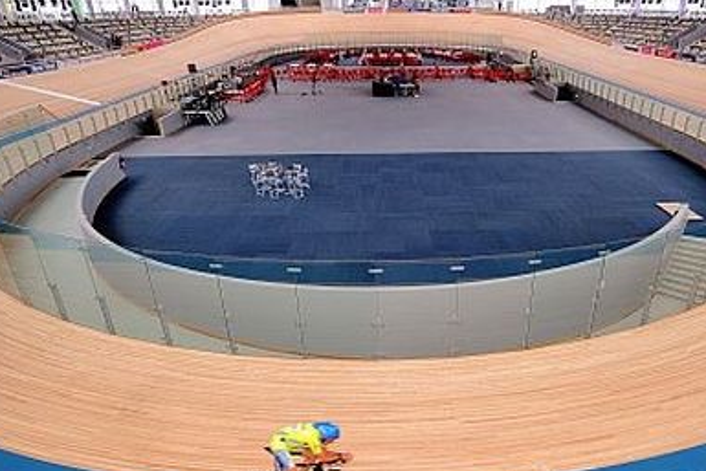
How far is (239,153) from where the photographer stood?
18.1 metres

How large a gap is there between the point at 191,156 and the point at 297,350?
1283 centimetres

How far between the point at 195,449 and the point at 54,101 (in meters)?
18.3

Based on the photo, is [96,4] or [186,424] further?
[96,4]

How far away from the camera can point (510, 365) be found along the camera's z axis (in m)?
5.17

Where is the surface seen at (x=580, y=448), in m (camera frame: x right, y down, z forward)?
(1.84, 1.72, 4.15)

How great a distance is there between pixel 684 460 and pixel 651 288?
344 cm

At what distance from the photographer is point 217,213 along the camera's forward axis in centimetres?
1317

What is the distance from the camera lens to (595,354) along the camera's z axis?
17.2 ft

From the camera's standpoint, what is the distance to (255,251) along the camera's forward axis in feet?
36.3

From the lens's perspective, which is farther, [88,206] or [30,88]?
[30,88]

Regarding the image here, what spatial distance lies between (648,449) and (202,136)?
18.8 meters

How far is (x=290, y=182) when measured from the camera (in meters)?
14.9

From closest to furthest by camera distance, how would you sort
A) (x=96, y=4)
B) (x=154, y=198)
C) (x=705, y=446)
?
(x=705, y=446), (x=154, y=198), (x=96, y=4)

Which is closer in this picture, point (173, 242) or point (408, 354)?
point (408, 354)

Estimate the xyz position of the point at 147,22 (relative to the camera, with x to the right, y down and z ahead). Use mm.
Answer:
(-18718, -19554, 53644)

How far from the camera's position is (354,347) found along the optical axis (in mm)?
6308

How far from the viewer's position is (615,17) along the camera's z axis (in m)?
51.5

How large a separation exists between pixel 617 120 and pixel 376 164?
34.6ft

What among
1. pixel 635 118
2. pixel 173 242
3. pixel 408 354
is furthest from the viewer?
pixel 635 118

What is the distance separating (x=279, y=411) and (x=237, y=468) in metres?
0.66

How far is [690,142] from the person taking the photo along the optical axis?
1534 centimetres

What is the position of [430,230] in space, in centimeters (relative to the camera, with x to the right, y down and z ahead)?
(170, -11, 1172)
